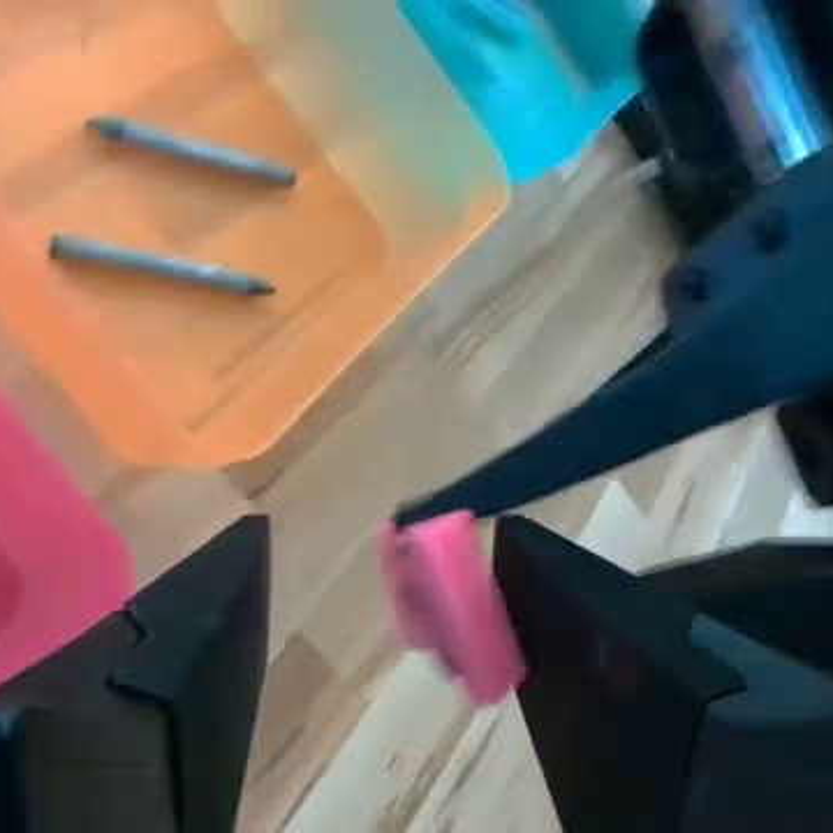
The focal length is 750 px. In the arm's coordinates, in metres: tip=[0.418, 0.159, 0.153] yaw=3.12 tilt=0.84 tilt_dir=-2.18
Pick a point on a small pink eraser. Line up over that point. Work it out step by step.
Small pink eraser: at (452, 607)
Going straight down, the gripper lands at: (396, 554)
Offset right in the picture ≈ 0.000 m
Offset up in the picture ≈ -0.008 m
Picture right, in the arm's axes = (cos(yaw), sin(yaw)) = (cos(3.12), sin(3.12)) = (-1.000, 0.022)
Picture up, in the arm's axes = (-sin(yaw), cos(yaw)) = (-0.022, -1.000)
Move = offset right × picture right + offset up × picture up = 0.000 × (-1.000, 0.022) + (-0.008) × (-0.022, -1.000) = (0.000, 0.008) m
Goal = tip + move = (0.418, 0.159) + (0.000, 0.008) = (0.418, 0.167) m
Distance to move = √(0.000² + 0.008²) = 0.008 m
Lined up before moving (within 0.02 m)? 0.008 < 0.02, so yes
